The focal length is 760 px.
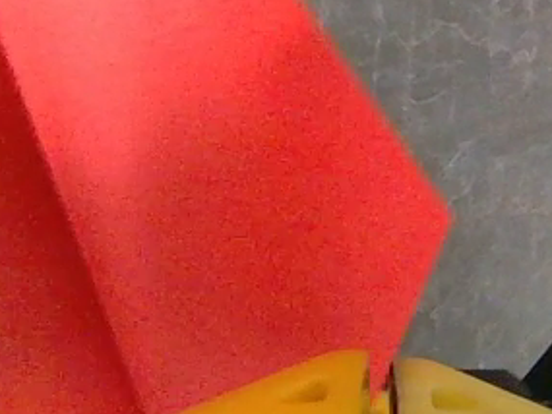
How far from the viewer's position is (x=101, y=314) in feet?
0.369

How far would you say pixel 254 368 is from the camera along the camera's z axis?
4.48 inches

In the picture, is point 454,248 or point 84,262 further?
point 454,248

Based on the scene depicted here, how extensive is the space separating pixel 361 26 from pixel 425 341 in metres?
0.100

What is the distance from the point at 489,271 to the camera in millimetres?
243

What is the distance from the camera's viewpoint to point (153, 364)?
0.368 ft

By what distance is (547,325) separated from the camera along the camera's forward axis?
30.1 centimetres

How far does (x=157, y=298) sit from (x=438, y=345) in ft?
0.441

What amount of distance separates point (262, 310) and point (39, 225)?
0.107ft

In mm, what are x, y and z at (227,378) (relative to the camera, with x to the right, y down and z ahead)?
(-6, 24, 114)

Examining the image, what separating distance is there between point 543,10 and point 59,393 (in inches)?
7.37

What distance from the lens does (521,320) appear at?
27.7cm

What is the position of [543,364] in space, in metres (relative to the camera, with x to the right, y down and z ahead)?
(0.064, 0.038, 0.180)

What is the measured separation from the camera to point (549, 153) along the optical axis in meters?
0.262

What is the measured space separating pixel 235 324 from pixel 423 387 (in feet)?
0.121

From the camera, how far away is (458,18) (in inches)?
7.55

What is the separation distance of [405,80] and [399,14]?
0.017m

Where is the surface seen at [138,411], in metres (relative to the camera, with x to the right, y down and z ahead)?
(-0.019, 0.029, 0.116)

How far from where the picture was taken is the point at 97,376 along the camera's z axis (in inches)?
4.42
